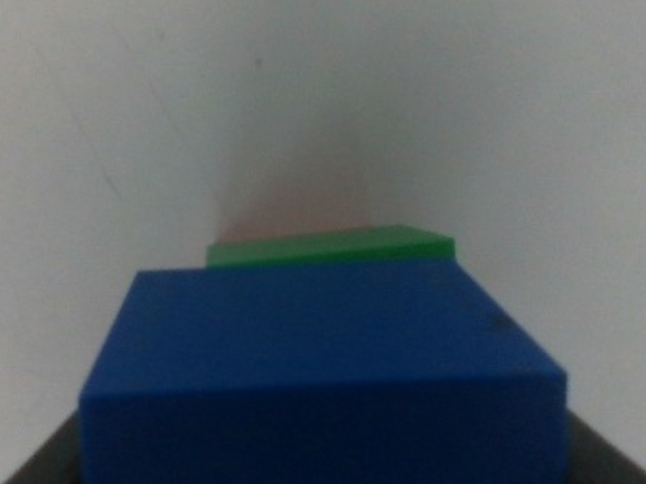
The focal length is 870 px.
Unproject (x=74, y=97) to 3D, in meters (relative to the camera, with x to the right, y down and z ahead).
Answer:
(-0.073, -0.043, 0.255)

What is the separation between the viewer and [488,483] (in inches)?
3.93

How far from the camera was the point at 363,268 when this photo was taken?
0.605ft

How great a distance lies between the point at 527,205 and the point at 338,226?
0.194 ft

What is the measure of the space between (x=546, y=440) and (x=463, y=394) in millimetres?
11

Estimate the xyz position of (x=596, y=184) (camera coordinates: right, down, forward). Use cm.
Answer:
(8.5, -1.8, 27.6)

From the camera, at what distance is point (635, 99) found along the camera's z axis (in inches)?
10.85

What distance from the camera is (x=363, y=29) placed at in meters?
0.264

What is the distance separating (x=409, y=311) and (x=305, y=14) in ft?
0.486

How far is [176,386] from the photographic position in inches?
3.79

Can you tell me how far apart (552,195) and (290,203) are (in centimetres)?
8.2

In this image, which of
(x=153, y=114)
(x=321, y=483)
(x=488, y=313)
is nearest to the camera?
(x=321, y=483)

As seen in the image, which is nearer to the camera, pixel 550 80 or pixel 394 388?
pixel 394 388

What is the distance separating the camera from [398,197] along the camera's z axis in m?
0.270

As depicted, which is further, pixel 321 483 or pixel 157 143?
pixel 157 143

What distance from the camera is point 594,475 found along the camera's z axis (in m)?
0.094

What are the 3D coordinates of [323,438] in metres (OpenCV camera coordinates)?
(0.000, 0.022, 0.096)

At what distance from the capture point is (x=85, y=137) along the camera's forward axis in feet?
0.840

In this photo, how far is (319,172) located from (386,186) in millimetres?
21

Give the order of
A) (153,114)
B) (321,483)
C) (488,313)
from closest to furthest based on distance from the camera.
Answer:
1. (321,483)
2. (488,313)
3. (153,114)

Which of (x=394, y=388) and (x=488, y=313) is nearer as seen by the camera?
(x=394, y=388)

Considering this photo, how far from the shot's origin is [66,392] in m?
0.262
